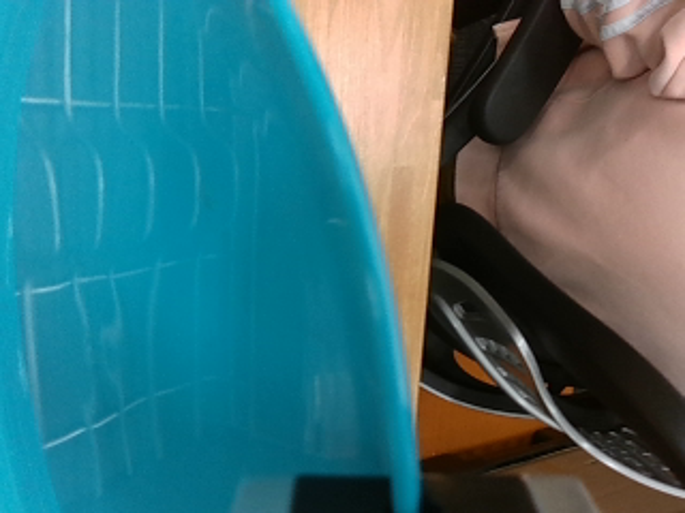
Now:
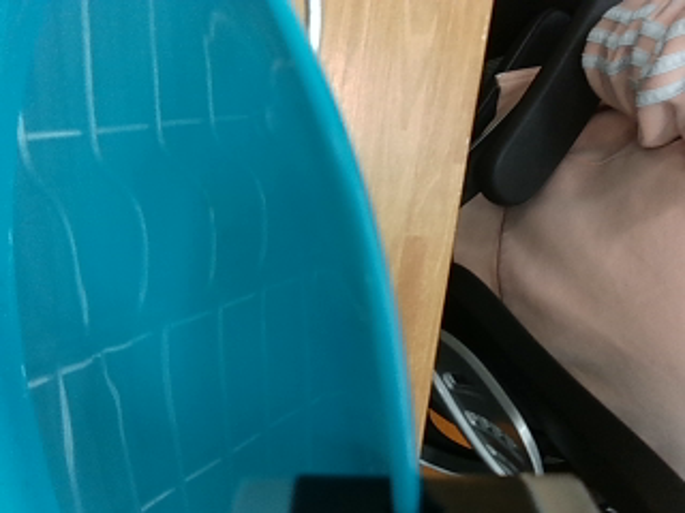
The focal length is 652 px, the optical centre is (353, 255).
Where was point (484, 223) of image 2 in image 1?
[482, 165]
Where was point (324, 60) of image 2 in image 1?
[307, 18]
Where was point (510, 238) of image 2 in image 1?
[505, 176]
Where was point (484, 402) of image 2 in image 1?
[491, 325]
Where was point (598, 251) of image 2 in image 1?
[580, 178]
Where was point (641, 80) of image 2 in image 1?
[602, 15]
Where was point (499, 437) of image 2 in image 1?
[505, 355]
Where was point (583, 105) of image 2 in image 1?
[566, 46]
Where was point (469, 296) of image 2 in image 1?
[471, 231]
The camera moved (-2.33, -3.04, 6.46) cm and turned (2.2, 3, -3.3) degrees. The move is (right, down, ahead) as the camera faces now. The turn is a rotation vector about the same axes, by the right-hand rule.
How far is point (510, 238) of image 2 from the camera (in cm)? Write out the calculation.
Match in image 1: (505, 176)
Lens distortion: small
Without the rotation = (505, 176) rotated by (-2.2, -3, 3.3) degrees = (472, 210)
Shift in x = 472 - 510 = -38 px
Pixels from centre = 472 - 353 = 119 px
Depth = (focal length * move right - pixels from centre * move ahead) / shift = (652 * (-2.33) - 119 * 6.46) / (-38) = (-1519.16 - 768.74) / (-38) = -2287.9 / (-38) = 60.2 cm
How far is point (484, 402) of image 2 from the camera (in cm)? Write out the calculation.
Match in image 1: (491, 325)
Lens distortion: small
Without the rotation = (491, 325) rotated by (-2.2, -3, 3.3) degrees = (451, 356)
Shift in y = 356 - 402 = -46 px
Pixels from centre = 356 - 255 = 101 px
Depth = (focal length * move down - pixels from centre * move ahead) / shift = (652 * (-3.04) - 101 * 6.46) / (-46) = (-1982.08 - 652.46) / (-46) = -2634.54 / (-46) = 57.3 cm
